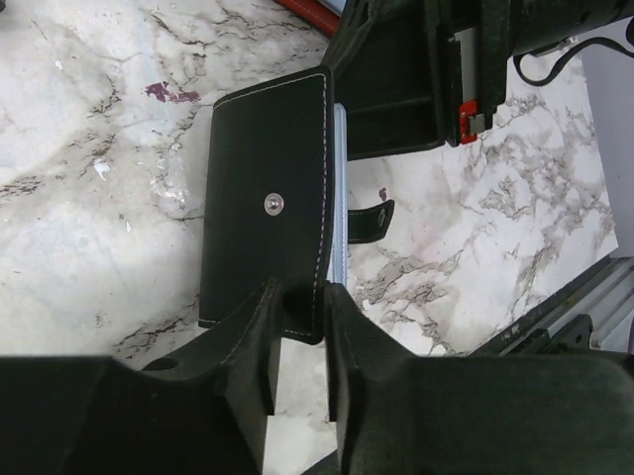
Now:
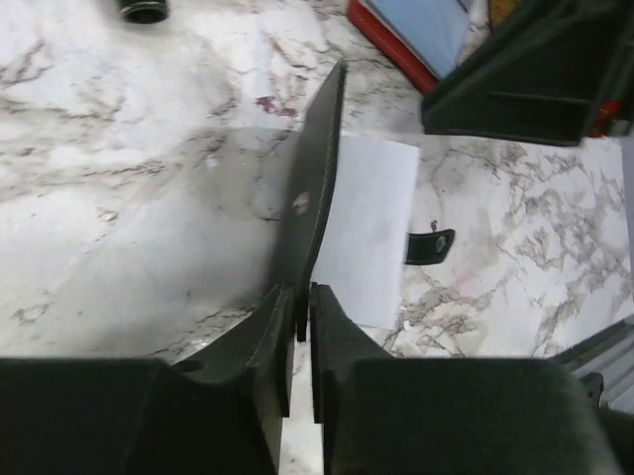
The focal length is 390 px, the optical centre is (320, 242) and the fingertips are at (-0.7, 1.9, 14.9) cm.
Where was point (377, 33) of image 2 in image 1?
out of view
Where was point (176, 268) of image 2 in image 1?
[78, 291]
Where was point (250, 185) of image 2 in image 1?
[153, 185]
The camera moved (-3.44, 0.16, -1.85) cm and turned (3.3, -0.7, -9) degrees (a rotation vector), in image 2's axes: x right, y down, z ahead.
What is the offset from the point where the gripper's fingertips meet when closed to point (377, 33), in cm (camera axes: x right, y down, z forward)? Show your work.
In image 1: out of view, so can't triangulate
Depth ≈ 25.2 cm
Right of the camera ≈ 3.8 cm
Down from the camera ≈ -13.7 cm
Offset = (right, down, depth) - fingertips = (3.8, -13.7, 25.2) - (-0.7, 1.9, 14.9) = (4.5, -15.6, 10.3) cm
Between the fingers? no
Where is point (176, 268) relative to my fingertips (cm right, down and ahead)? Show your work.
In image 1: (78, 291)
Lens distortion: small
With the camera's turn undone = (78, 291) rotated by (-3.3, 0.7, 9) degrees = (77, 275)
Parallax in x = 77 - 176 = -99 px
Pixels from centre = 77 - 320 = -243 px
Depth = (focal length * move right - pixels from centre * move ahead) / parallax = (390 * (-3.44) - (-243) * (-1.85)) / (-99) = (-1341.6 - 449.55) / (-99) = -1791.15 / (-99) = 18.1 cm
Right of the camera = (x - centre x) * depth / focal length = (176 - 320) * 18.1 / 390 = -6.7 cm
Down from the camera = (y - centre y) * depth / focal length = (268 - 242) * 18.1 / 390 = 1.2 cm
Offset = (right, down, depth) - fingertips = (-6.7, 1.2, 18.1) - (-0.7, 1.9, 14.9) = (-6.0, -0.7, 3.2) cm
Between the fingers? no
